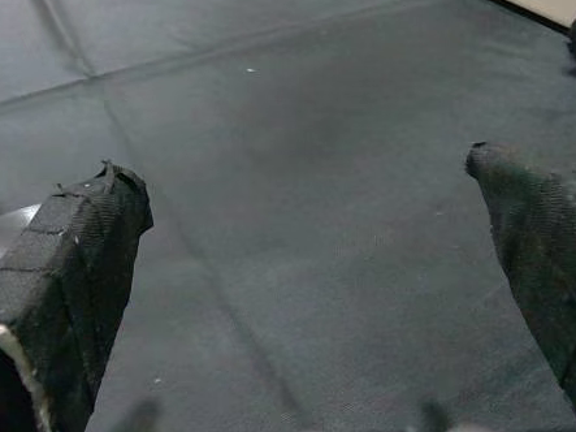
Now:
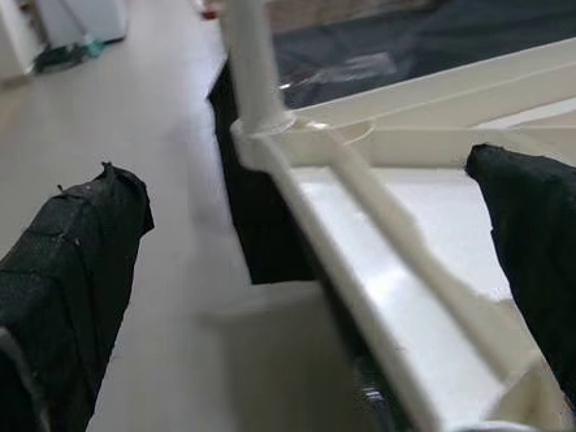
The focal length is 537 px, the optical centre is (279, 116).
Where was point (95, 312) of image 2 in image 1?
on the gripper
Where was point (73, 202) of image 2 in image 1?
on the gripper
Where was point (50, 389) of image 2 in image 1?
on the gripper
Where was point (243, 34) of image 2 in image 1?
out of view
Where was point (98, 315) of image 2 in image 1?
on the gripper
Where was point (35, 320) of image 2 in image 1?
on the gripper
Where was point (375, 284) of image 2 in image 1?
out of view
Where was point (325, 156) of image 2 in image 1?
out of view
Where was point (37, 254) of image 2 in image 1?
on the gripper
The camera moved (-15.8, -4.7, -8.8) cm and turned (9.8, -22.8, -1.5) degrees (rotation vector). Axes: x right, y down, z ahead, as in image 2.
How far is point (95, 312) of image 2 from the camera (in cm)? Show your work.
Match in image 1: it moves with the camera, so can't triangulate
Estimated depth ≈ 7.9 cm
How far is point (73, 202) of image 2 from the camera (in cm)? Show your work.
Match in image 1: it moves with the camera, so can't triangulate
Estimated depth ≈ 8.1 cm
